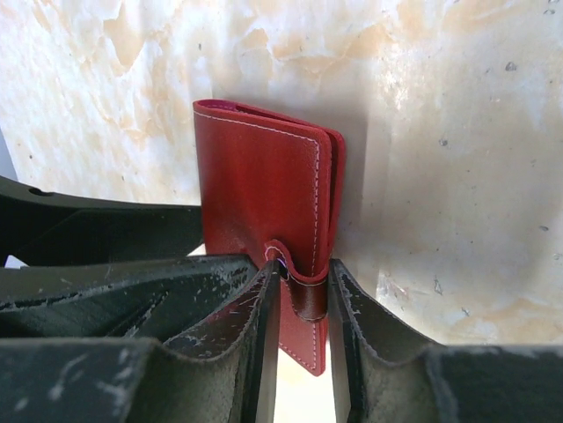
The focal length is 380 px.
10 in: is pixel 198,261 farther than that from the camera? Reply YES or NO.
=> NO
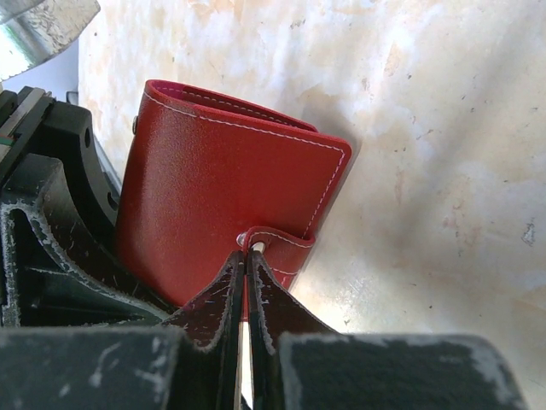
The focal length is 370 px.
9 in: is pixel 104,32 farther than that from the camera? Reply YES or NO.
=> YES
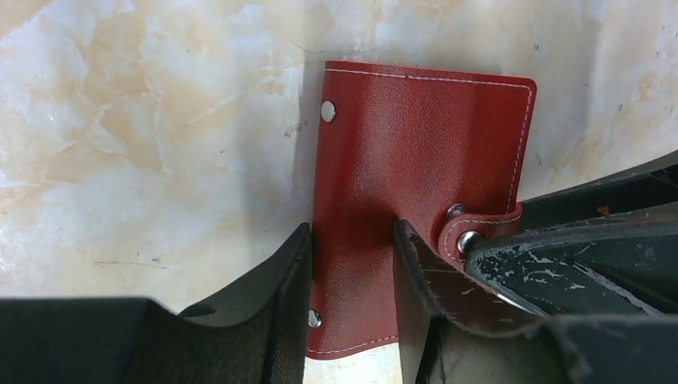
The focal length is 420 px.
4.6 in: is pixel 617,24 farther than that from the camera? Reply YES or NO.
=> YES
